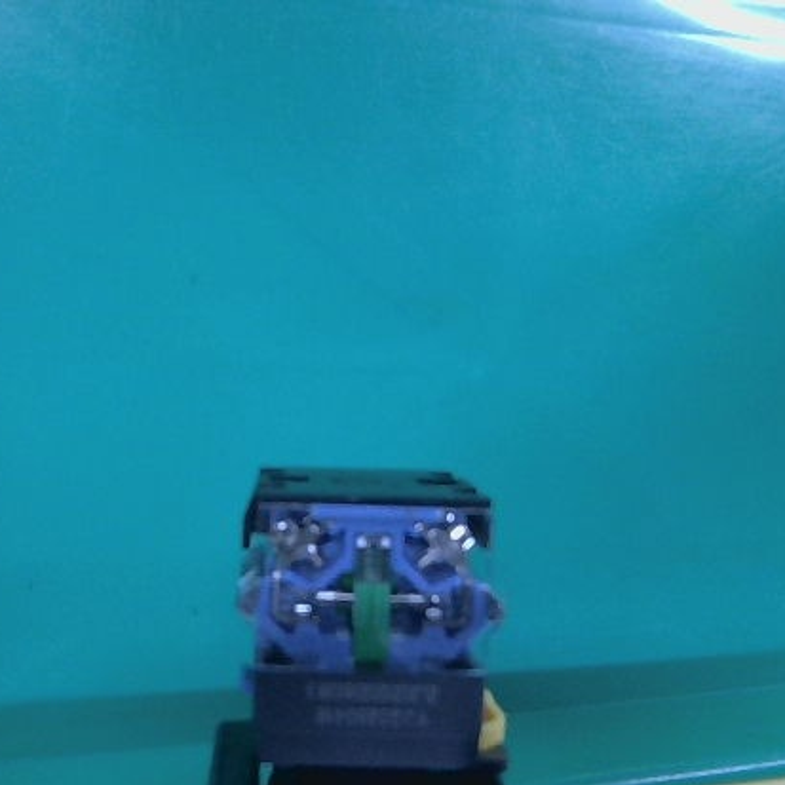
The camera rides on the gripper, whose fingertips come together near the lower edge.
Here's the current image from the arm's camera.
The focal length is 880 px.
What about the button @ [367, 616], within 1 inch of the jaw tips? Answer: No.
